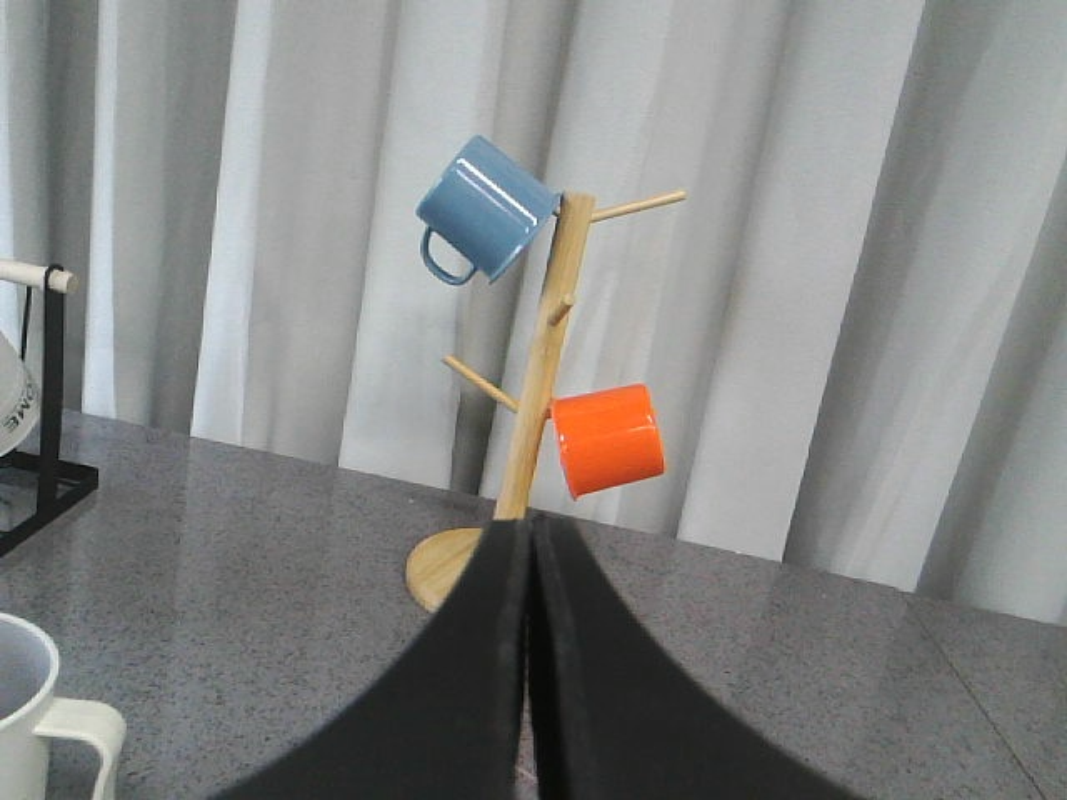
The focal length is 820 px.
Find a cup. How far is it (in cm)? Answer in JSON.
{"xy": [487, 207], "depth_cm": 49.4}
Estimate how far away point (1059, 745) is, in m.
0.554
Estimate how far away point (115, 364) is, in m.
0.737
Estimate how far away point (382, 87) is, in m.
0.678
